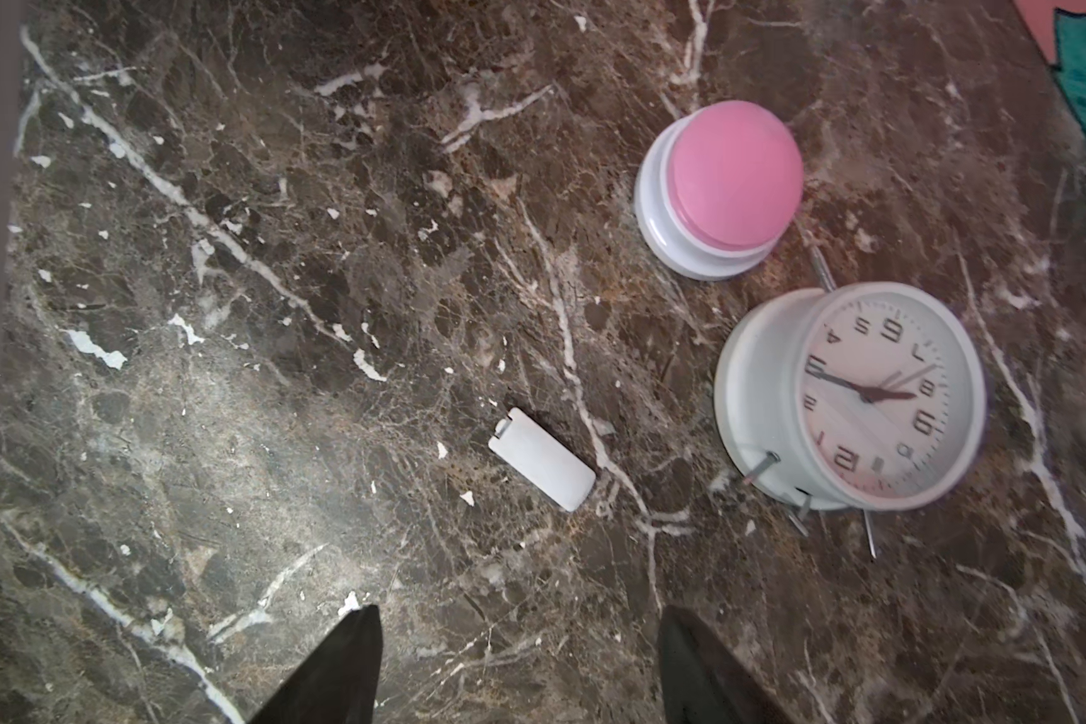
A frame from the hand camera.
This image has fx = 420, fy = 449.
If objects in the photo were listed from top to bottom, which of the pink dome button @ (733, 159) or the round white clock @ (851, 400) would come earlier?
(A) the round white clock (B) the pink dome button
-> (B) the pink dome button
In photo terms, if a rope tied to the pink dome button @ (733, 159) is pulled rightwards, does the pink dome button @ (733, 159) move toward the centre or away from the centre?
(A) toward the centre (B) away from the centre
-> (B) away from the centre
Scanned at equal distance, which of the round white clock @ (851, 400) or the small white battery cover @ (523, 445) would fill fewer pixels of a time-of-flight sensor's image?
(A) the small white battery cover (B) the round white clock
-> (A) the small white battery cover
